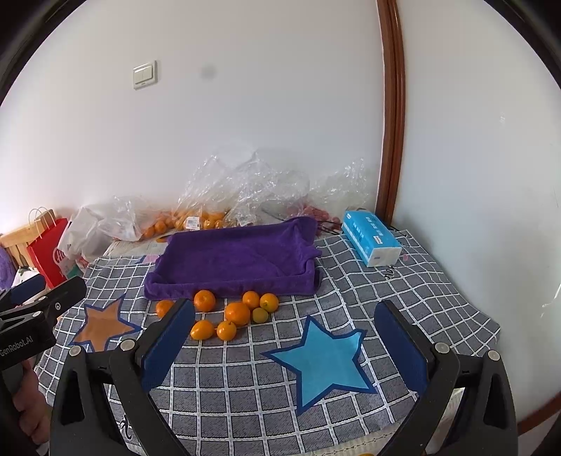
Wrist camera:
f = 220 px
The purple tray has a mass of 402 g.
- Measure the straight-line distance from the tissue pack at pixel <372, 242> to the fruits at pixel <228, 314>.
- 32.0 cm
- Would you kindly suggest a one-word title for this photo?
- Sorting
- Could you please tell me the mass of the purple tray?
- The purple tray has a mass of 402 g.
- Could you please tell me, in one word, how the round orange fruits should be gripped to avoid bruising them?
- Gently
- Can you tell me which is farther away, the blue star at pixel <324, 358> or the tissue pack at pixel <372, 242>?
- The tissue pack
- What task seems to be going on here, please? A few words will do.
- Possibly sorting or gathering fruits
